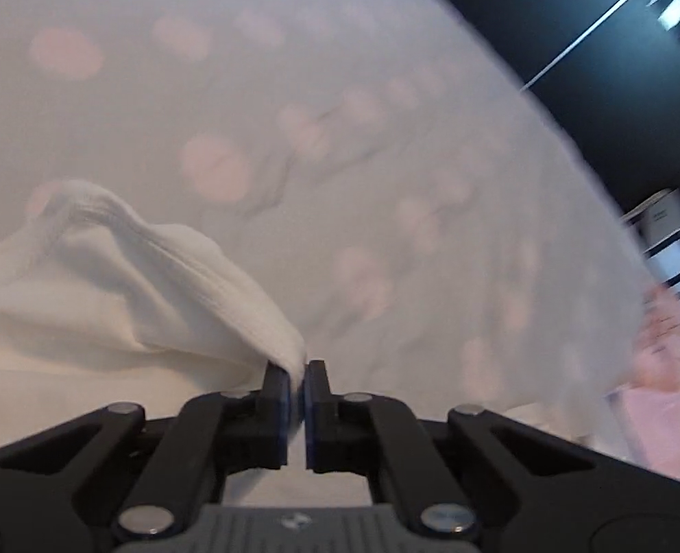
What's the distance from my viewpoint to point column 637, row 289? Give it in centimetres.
112.4 cm from the camera.
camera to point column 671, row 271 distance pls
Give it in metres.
It's 1.438 m away.
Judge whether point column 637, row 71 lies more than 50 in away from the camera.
Yes.
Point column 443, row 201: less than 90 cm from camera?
Yes.
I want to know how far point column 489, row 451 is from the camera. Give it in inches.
It's about 3.0 in away.
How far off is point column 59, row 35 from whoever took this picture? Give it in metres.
Roughly 0.398 m.
